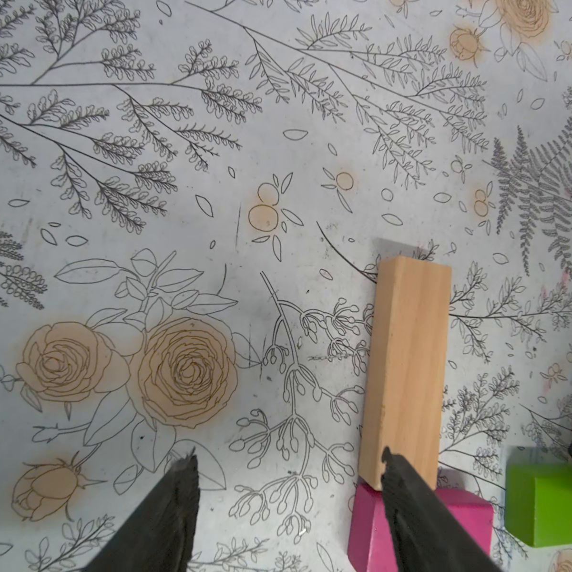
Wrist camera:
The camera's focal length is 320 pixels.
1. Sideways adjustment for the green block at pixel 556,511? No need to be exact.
It comes to 13 cm right.
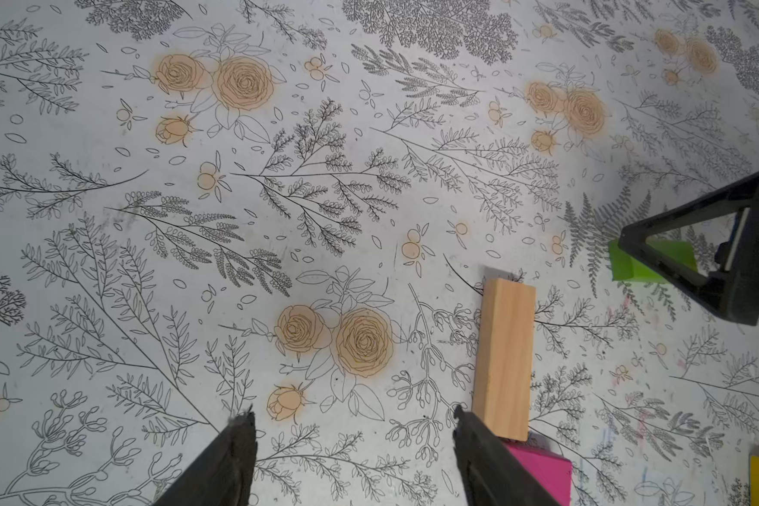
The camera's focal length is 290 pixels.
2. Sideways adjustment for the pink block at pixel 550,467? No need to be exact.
It comes to 12 cm right.
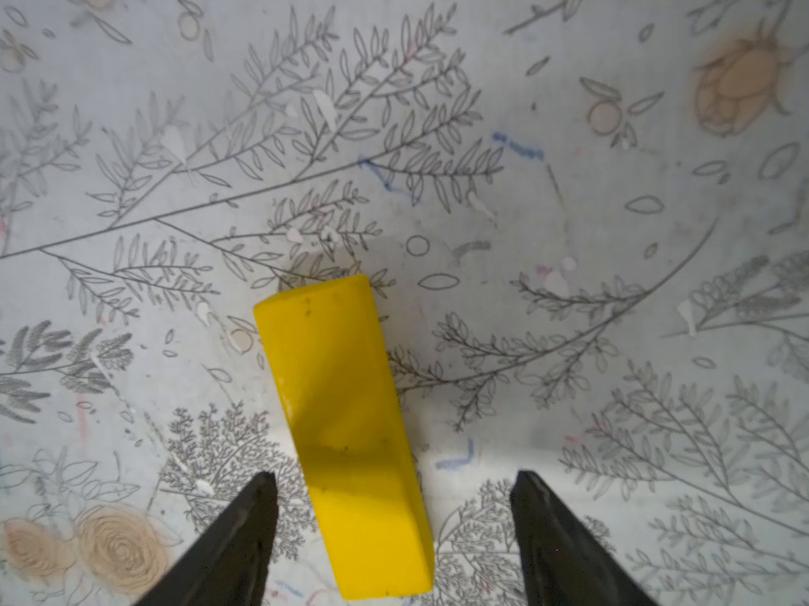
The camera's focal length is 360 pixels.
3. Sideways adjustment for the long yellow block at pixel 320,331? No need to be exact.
It comes to 2 cm left.
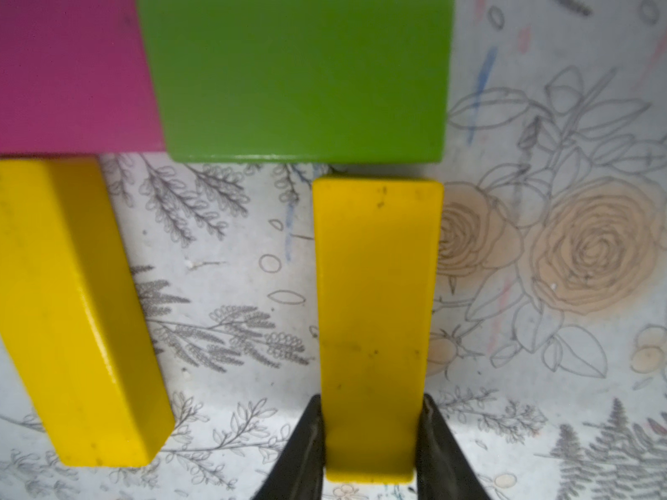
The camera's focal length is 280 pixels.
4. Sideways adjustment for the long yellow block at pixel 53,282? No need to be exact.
It comes to 8 cm left.
